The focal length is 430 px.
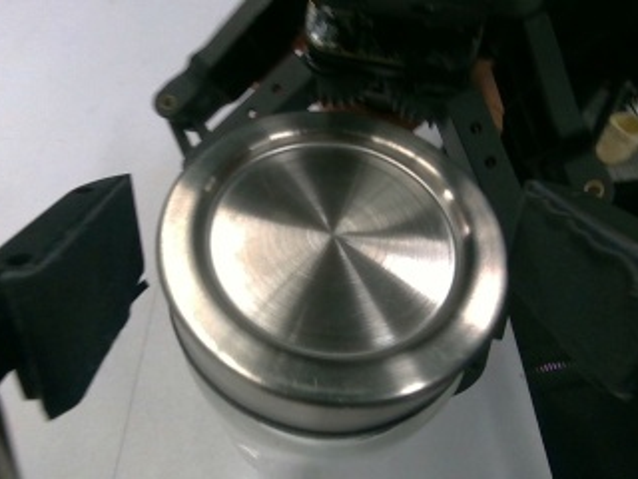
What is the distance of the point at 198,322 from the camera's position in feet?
0.263

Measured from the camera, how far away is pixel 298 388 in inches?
2.96

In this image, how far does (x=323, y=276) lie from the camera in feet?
0.289

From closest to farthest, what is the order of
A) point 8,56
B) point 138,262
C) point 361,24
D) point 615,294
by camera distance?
point 615,294
point 138,262
point 361,24
point 8,56

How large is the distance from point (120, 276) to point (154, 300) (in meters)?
0.177

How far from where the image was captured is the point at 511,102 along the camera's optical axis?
0.138 meters

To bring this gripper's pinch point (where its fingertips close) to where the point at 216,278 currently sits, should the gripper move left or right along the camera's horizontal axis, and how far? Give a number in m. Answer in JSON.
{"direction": "left", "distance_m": 0.020}

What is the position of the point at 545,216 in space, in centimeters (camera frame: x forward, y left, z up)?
(8.2, -4.2, 0.4)

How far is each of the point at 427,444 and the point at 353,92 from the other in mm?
168

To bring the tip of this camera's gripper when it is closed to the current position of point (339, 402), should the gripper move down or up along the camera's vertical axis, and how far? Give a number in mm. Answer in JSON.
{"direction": "down", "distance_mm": 33}

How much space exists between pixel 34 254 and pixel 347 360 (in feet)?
0.178

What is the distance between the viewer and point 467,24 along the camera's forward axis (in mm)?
116

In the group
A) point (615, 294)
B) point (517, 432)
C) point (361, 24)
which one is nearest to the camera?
point (615, 294)

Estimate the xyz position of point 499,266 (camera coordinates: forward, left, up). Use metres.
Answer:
(0.082, -0.034, -0.005)

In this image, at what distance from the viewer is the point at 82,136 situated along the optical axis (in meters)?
0.322

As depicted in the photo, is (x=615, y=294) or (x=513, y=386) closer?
(x=615, y=294)

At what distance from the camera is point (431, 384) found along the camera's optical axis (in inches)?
3.05

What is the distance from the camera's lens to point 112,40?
1.289ft

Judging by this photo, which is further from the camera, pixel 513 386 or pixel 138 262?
pixel 513 386

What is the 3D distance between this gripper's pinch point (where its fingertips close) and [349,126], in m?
0.025

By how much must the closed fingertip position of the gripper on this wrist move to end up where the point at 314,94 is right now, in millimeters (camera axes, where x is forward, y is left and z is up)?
(29, 1, 41)

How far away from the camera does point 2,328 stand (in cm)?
6.0

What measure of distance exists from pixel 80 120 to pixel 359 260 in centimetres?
32.5

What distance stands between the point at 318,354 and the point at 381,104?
0.275 feet

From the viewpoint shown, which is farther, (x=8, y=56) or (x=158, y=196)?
(x=8, y=56)

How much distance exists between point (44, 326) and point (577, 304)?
0.086 metres

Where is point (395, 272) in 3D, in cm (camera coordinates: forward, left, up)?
(9.0, -1.6, -0.7)
